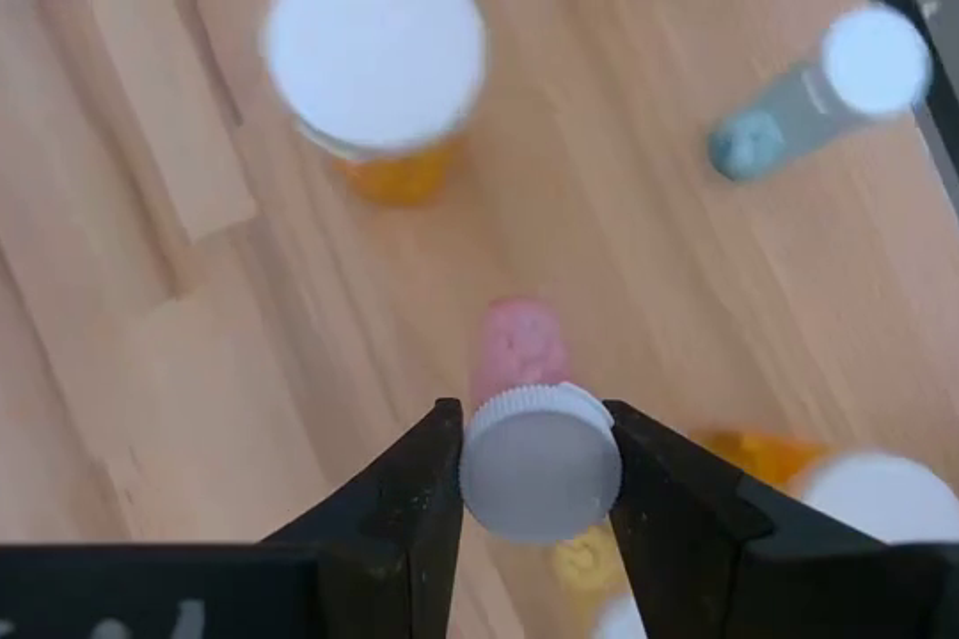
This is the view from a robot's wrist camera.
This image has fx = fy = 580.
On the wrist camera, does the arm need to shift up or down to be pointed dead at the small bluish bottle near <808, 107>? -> up
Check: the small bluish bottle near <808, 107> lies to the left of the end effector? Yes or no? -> no
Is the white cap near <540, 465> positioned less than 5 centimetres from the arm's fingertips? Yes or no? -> yes
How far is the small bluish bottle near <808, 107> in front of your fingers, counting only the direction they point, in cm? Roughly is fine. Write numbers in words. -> six centimetres
